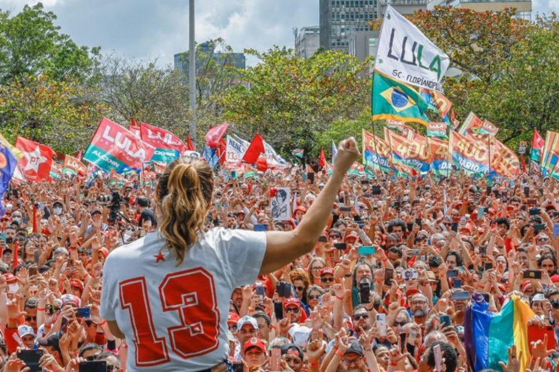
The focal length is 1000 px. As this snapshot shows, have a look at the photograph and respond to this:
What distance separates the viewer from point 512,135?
35.7m

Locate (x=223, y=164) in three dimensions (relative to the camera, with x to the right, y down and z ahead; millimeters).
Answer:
(-1440, -567, 25875)

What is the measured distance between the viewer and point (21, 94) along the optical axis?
3800 cm

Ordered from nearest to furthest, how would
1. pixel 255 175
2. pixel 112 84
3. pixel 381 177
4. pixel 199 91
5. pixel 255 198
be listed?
pixel 255 198 → pixel 381 177 → pixel 255 175 → pixel 112 84 → pixel 199 91

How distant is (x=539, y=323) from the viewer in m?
6.80

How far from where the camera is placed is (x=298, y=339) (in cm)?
683

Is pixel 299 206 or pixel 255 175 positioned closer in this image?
pixel 299 206

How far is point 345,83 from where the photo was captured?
47750 millimetres

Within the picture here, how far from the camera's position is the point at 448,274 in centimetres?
932

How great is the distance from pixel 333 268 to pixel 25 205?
972cm

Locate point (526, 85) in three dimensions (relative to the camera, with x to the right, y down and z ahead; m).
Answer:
(8.45, -3.47, 34.25)

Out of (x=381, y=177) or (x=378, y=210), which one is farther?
(x=381, y=177)

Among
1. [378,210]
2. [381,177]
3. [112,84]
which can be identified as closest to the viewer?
[378,210]

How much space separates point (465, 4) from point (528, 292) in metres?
67.9

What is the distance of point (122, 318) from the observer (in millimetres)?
2926

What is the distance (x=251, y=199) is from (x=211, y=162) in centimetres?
960

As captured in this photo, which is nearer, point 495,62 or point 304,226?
point 304,226

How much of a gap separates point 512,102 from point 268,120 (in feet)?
46.2

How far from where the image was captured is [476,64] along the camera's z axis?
42.8m

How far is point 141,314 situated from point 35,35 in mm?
54056

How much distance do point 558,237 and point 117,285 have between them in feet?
30.9

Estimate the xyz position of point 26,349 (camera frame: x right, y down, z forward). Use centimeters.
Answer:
(-141, 92, 557)

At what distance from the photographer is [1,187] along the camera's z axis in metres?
13.1
